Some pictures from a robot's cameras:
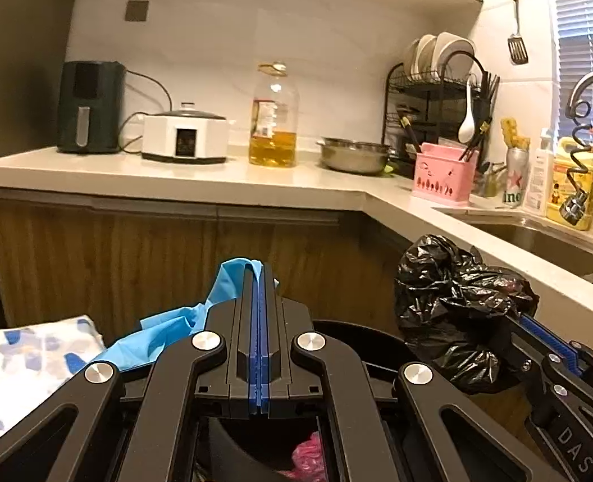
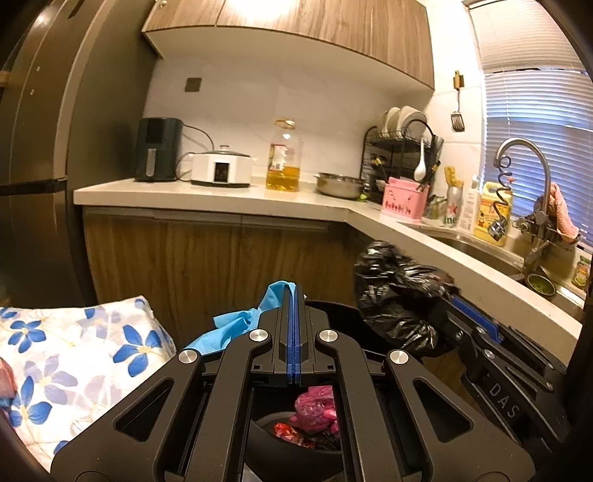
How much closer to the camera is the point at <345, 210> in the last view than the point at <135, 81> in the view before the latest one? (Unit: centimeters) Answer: 31.8
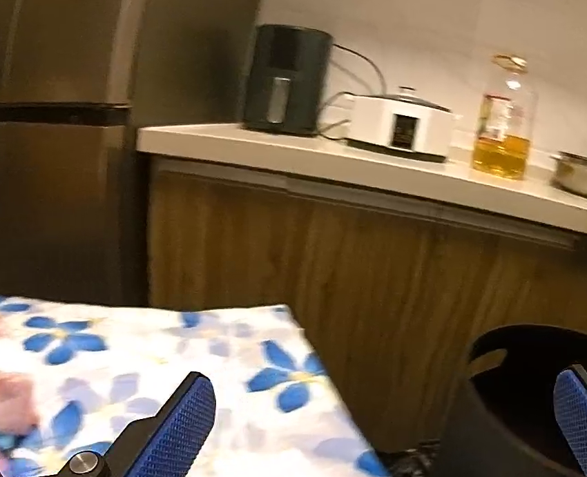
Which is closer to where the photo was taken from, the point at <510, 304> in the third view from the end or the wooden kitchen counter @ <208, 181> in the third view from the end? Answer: point at <510, 304> in the third view from the end
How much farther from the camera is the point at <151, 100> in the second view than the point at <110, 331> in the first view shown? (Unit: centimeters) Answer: 12.4
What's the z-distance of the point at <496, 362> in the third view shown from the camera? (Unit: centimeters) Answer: 35.5
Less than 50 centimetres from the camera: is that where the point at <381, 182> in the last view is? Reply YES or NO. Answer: NO.
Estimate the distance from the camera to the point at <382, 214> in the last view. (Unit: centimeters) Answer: 78.4
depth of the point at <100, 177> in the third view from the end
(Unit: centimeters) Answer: 64.5
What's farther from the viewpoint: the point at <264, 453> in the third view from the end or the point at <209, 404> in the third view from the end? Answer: point at <264, 453> in the third view from the end
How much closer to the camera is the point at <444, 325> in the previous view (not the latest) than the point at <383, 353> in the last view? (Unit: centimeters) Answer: 75.3
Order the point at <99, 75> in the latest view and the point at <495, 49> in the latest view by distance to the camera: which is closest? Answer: point at <99, 75> in the latest view
